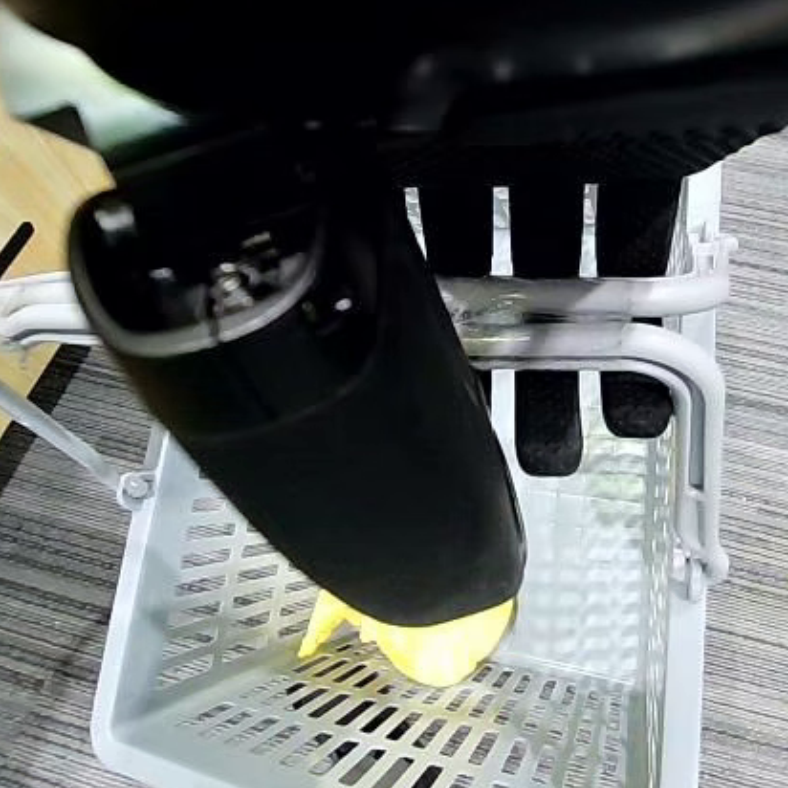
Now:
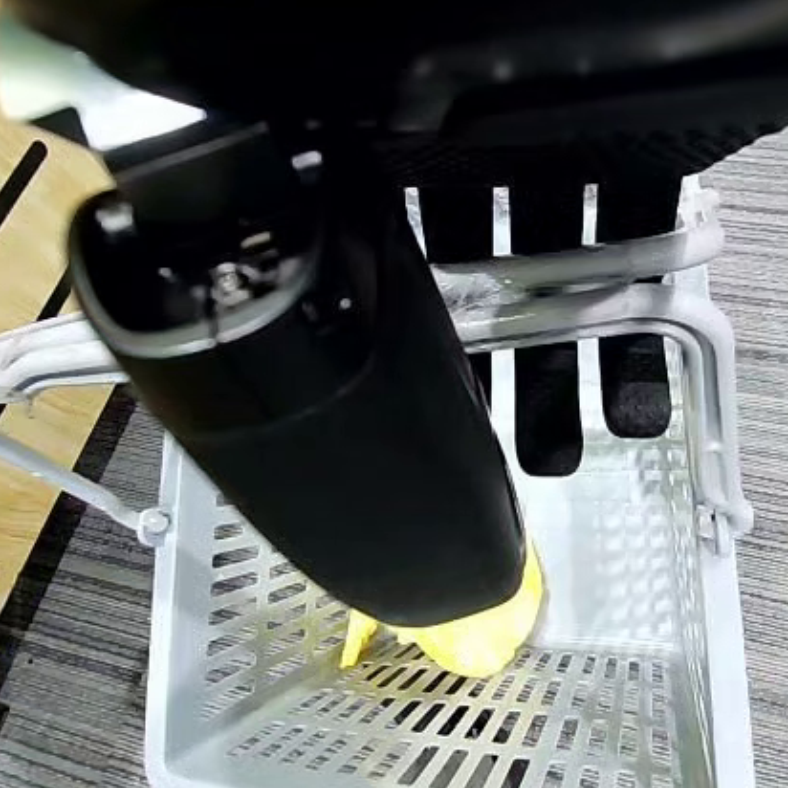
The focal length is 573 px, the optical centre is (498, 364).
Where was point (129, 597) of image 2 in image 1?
[35, 599]
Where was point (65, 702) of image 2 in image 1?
out of view
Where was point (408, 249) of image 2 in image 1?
on the gripper
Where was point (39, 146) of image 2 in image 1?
out of view
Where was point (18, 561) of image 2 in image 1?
out of view
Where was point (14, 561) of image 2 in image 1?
out of view
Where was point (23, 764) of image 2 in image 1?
out of view
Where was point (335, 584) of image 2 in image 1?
on the gripper
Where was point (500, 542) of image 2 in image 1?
on the gripper
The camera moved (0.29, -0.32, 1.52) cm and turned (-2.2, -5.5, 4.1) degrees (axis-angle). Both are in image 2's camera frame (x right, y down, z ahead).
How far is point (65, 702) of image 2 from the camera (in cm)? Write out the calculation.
Match in image 1: out of view, so can't triangulate
Depth by eye ≈ 58.7 cm
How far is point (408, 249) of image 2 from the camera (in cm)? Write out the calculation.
Match in image 1: it moves with the camera, so can't triangulate
Depth by eye ≈ 6.2 cm
